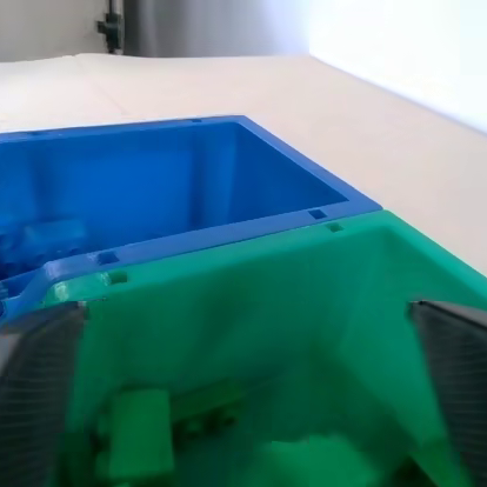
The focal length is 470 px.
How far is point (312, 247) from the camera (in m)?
0.176
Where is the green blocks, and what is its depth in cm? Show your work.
Pixel: (135, 435)
Opposite edges: (100, 451), (173, 451)
Size in pixels = 173 - 100 = 73 px
Real size ~ 2.4 cm
Distance = focal length * real size / size in pixels = 470 * 2.4 / 73 = 15.5 cm
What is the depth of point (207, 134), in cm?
26.3
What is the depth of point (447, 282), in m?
0.178
